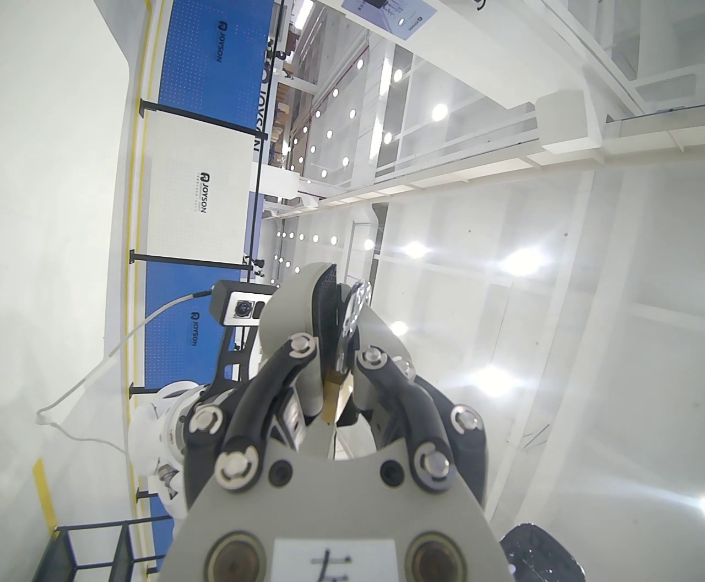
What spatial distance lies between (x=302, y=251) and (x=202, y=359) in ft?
29.47

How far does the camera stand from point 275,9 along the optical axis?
2.50 m

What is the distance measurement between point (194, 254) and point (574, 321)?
20.071 ft

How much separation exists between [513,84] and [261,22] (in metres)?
3.24

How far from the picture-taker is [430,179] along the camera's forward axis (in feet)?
22.18

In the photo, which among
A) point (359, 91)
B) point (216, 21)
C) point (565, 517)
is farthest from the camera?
point (359, 91)

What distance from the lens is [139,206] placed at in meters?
2.62

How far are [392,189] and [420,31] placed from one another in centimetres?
547.7

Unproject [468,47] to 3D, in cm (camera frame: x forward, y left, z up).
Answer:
(287.0, -147.0, 283.6)

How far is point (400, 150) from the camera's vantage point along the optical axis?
331.39 inches

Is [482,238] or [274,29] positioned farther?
[482,238]

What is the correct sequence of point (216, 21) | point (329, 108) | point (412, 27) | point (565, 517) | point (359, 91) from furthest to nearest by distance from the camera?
1. point (329, 108)
2. point (359, 91)
3. point (565, 517)
4. point (412, 27)
5. point (216, 21)

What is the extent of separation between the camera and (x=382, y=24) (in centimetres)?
278.0

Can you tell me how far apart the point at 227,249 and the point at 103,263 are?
8.736ft

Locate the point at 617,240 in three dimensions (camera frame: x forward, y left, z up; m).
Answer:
(3.983, -4.469, 0.819)

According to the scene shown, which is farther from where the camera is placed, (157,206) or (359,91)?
(359,91)

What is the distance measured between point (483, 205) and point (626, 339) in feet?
12.63

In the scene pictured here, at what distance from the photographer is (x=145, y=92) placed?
91.81 inches

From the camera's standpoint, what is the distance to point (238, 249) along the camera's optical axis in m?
3.00

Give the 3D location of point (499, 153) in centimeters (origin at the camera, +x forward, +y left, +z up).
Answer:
(492.7, -303.5, 264.9)

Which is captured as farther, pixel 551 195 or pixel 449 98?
pixel 449 98

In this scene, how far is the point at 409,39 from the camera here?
2940mm

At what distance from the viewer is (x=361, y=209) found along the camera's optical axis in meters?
10.52
